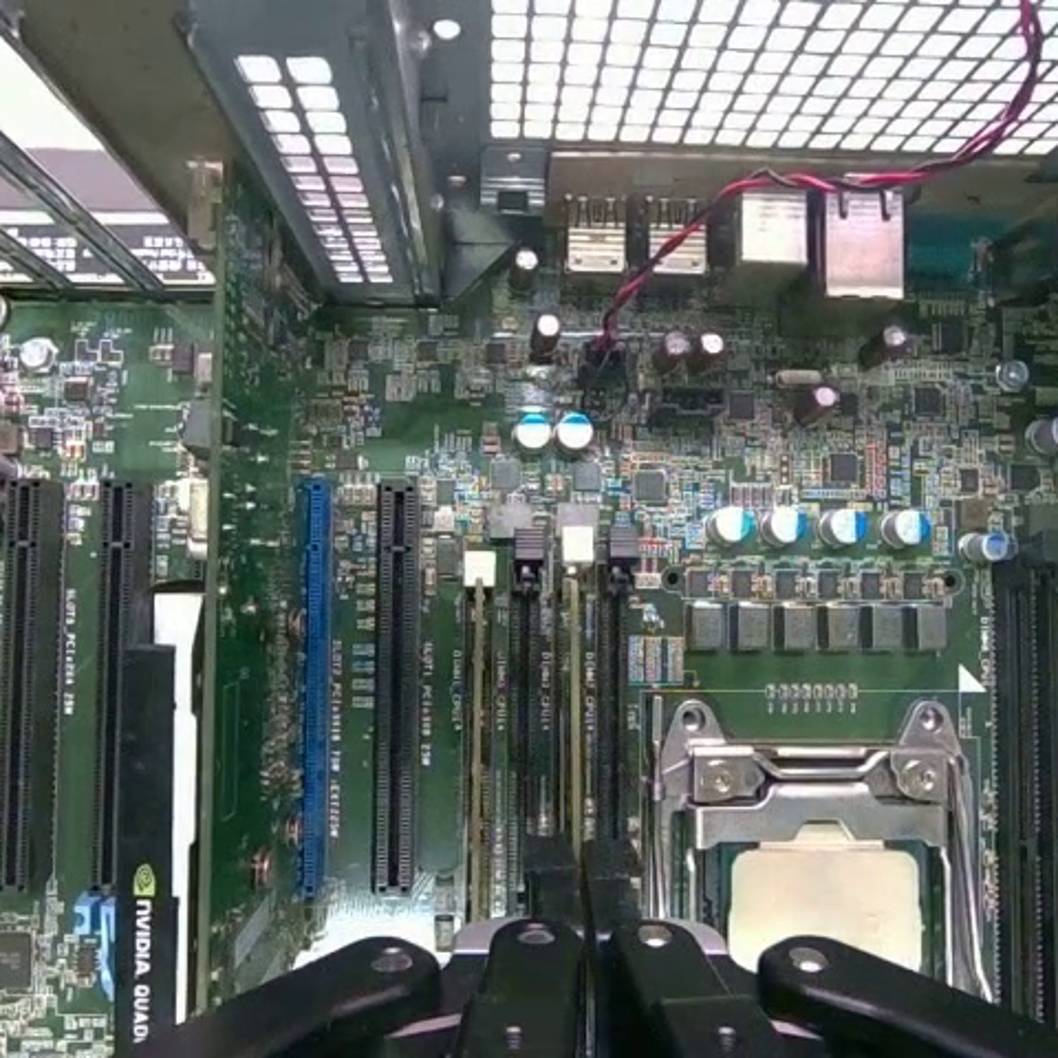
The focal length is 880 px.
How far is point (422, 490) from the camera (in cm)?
20.2
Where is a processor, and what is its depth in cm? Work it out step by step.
Pixel: (823, 893)
Endpoints: (730, 895), (918, 895)
Apparent size = 918 - 730 = 188 px
Real size ~ 4.2 cm
Distance = focal length * real size / apparent size = 880 * 4.2 / 188 = 19.7 cm
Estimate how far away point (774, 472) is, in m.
0.205
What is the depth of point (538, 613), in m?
0.198
